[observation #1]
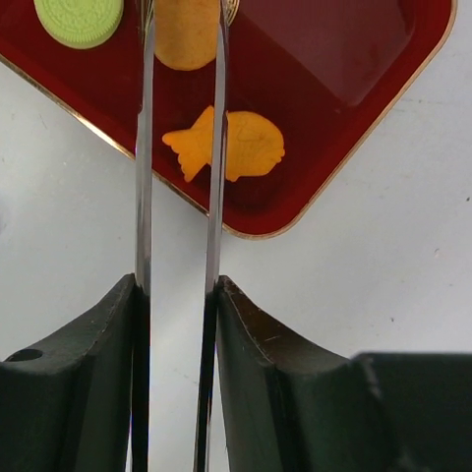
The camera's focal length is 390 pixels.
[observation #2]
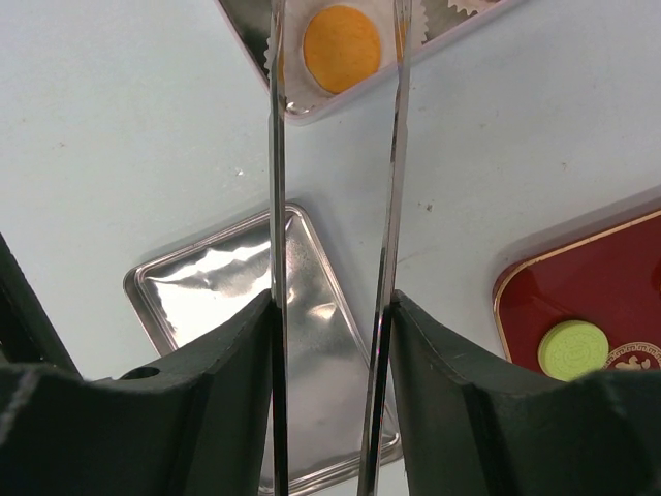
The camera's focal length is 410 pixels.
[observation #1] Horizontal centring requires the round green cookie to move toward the right.
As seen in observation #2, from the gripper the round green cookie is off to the right.
